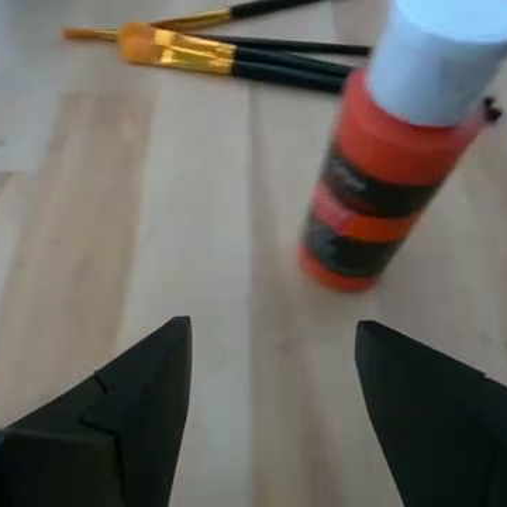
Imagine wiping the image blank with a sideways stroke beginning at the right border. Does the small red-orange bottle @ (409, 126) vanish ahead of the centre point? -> yes
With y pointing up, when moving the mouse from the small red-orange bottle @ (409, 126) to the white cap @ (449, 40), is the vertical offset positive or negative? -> positive
